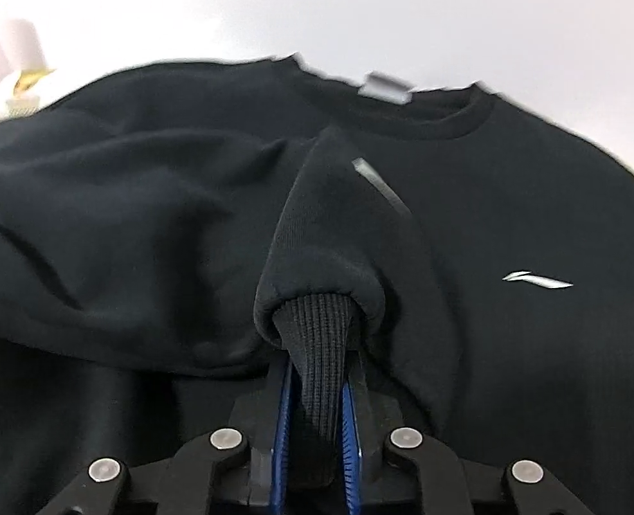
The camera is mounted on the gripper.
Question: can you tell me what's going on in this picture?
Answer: a robot gripper with blue-lined fingers is holding the ribbed cuff of a black long-sleeved sweatshirt that's laid out on a white surface.

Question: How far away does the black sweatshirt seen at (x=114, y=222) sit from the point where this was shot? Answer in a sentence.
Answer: The black sweatshirt seen at (x=114, y=222) has a depth from the camera of 16.7cm.

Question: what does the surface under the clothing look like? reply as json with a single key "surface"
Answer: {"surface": "plain white"}

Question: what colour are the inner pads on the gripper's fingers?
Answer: the inner pads are blue.

